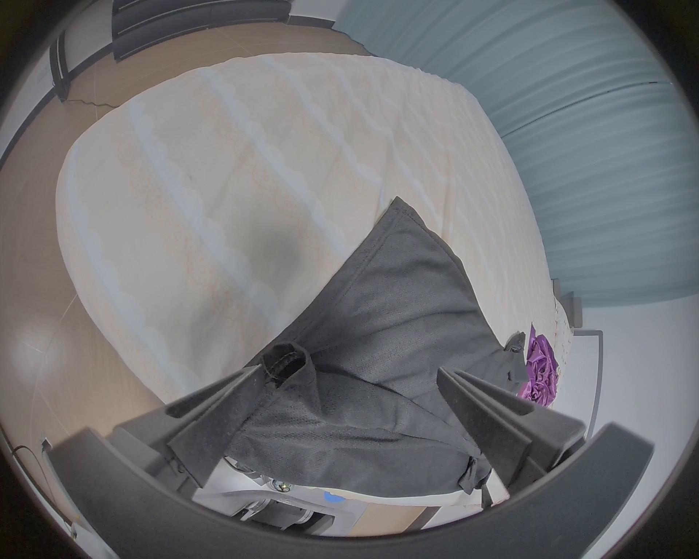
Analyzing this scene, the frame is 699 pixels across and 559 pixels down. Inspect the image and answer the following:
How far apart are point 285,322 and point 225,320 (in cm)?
4.1

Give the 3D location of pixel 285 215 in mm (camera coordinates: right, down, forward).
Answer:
(-49, -49, 138)

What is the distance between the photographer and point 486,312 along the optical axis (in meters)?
0.29

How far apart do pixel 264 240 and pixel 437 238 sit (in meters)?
0.18

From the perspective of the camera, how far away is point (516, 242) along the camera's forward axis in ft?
1.44

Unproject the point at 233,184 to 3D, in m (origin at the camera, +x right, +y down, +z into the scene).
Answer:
(-0.086, -0.070, 0.118)

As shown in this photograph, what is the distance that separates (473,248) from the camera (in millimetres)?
280

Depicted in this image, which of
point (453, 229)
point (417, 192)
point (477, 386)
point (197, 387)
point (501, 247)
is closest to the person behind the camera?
point (477, 386)

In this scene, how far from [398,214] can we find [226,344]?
18.7 centimetres

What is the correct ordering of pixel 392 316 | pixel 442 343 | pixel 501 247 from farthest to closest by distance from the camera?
pixel 501 247, pixel 442 343, pixel 392 316

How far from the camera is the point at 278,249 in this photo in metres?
0.13

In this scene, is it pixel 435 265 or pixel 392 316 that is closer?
pixel 392 316

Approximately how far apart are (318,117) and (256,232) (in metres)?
0.14

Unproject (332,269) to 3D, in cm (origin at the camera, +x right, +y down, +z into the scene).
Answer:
(-1.4, -0.8, 15.3)

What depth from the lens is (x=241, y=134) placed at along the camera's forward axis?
0.394ft

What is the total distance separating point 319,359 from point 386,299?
0.245ft

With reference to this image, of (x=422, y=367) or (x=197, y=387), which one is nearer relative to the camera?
(x=197, y=387)

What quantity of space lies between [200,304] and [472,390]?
0.506 feet

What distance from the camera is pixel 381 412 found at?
13.8 cm

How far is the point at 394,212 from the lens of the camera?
0.19 m

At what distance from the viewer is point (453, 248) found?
0.807ft

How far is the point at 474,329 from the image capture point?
234 mm
